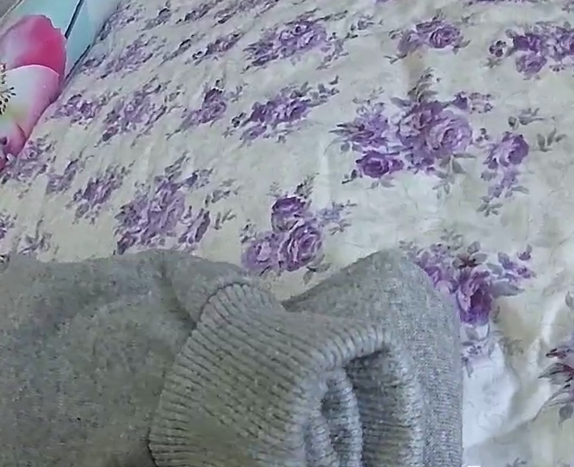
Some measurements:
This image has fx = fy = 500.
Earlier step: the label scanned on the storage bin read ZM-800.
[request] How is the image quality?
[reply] The image is evenly lit but a little soft, with fine detail slightly smeared.
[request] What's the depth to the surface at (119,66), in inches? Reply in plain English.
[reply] 21.2 in or so.
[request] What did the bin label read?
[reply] ZM-800
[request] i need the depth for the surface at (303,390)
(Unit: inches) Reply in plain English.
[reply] Its depth is about 3.4 in.
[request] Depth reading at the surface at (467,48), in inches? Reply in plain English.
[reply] About 10.2 in from the camera.
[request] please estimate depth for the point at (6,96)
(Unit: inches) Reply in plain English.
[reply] It's roughly 19.4 in from the lens.
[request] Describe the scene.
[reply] A grey knitted garment with a ribbed, rolled-up part lies in the foreground on a cream fabric printed with purple roses and leaves. At the top left corner is part of something with a large pink flower design and some light blue.
